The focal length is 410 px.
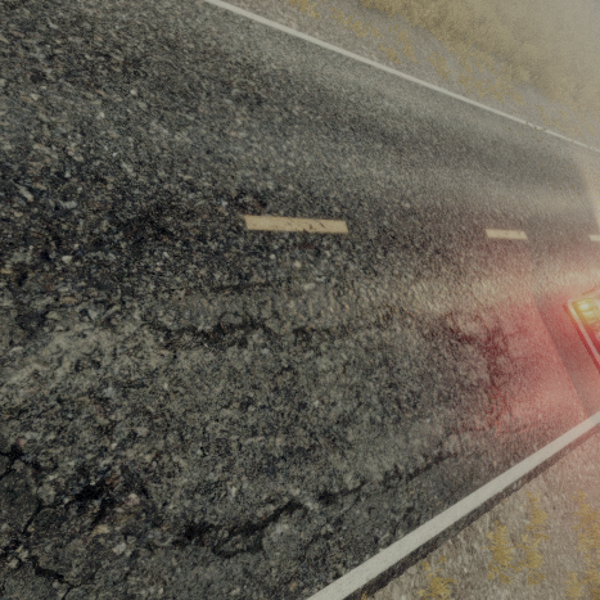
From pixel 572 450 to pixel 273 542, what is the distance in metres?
5.82

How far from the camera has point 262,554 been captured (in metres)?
3.19

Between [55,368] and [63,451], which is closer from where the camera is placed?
[63,451]

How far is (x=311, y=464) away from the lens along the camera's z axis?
3.76 meters

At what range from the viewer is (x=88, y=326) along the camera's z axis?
3.10 m

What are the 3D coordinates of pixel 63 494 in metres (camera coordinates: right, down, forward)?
(-1.58, 1.30, 2.60)

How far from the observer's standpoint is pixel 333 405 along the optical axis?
416 cm

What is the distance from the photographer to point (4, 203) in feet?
10.3

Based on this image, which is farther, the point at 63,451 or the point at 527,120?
the point at 527,120

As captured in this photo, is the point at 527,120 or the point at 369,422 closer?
the point at 369,422

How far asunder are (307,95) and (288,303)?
3530 mm

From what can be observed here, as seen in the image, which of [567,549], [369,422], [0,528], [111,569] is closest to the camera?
[0,528]

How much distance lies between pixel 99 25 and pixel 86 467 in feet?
14.7

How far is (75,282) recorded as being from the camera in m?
3.19

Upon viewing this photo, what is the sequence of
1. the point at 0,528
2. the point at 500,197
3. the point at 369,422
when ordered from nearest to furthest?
the point at 0,528, the point at 369,422, the point at 500,197

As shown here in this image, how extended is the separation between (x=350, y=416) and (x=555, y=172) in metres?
10.4

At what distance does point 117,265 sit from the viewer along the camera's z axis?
344 centimetres

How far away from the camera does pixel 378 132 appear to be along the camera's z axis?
6.89m

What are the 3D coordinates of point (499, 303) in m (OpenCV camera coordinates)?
(3.23, 0.09, 6.84)

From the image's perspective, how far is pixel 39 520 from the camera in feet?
8.12

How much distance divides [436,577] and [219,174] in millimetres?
4873

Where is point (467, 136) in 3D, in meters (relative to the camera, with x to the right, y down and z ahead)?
(3.44, -3.34, 8.95)

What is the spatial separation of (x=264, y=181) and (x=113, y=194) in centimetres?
176
